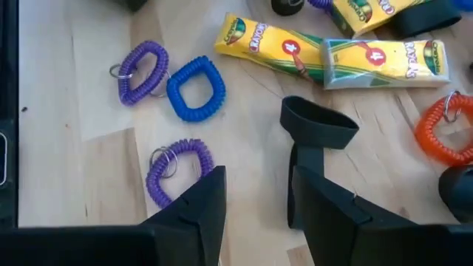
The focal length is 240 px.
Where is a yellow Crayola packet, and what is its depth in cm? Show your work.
Location: (366, 63)
Opposite edges: (325, 64), (447, 62)
Apparent size = √((447 − 325)² + (64 − 62)²) = 122 px
Physical size ≈ 9.2 cm
Depth = focal length × physical size ÷ apparent size = 240 × 9.2 ÷ 122 = 18.1 cm
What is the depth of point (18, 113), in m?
0.202
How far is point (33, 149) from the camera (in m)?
0.190
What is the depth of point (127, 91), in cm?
19.6
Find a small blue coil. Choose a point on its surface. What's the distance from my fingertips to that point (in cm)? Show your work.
Where the fingertips would meet: pixel (265, 173), depth ≈ 10.9 cm
Small blue coil: pixel (201, 65), depth ≈ 19.9 cm
Ahead = object depth − fingertip depth = 19.9 − 10.9 = 9.0 cm
Right of the fingertips ≈ -4.4 cm
Down from the fingertips ≈ -7.4 cm
Total distance = √(ahead² + right² + down²) = √(9.0² + (-4.4)² + (-7.4)²) = 12.5 cm
